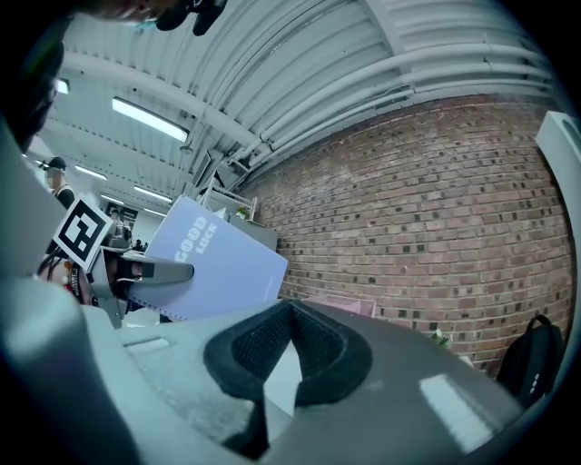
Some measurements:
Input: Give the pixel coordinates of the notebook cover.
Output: (213, 268)
